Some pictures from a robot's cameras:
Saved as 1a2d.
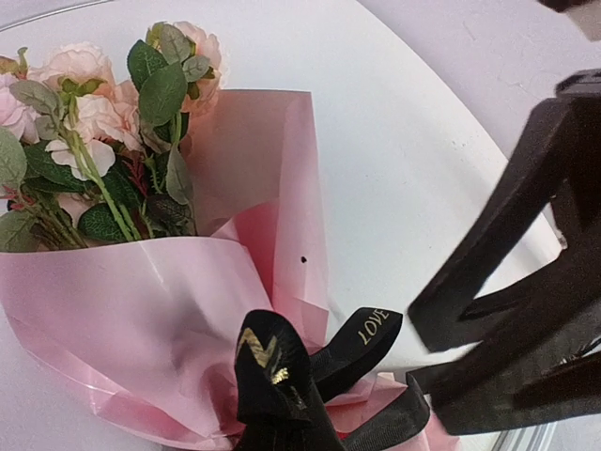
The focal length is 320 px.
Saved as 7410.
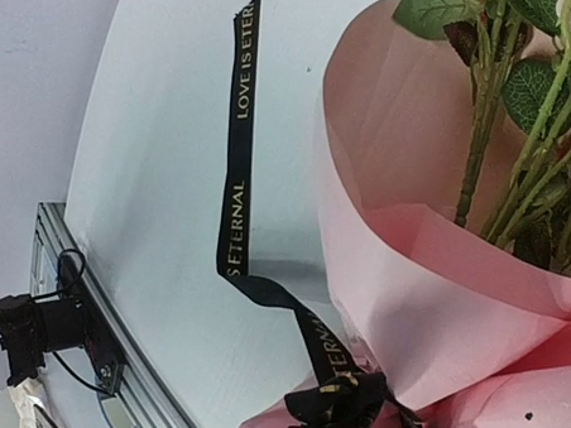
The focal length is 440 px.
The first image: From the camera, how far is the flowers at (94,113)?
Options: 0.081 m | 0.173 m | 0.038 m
0.173 m
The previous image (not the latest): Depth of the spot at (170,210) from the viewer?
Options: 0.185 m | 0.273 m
0.185 m
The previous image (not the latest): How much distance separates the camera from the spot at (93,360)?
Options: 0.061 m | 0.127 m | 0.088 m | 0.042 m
0.088 m
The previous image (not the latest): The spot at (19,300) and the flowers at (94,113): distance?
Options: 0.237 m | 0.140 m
0.140 m
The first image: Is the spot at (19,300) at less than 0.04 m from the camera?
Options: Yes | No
No
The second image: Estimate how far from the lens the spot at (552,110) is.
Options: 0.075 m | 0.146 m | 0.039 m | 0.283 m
0.146 m
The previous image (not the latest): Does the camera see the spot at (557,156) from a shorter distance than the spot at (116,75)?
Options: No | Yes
Yes
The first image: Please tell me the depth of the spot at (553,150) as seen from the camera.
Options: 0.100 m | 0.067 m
0.067 m
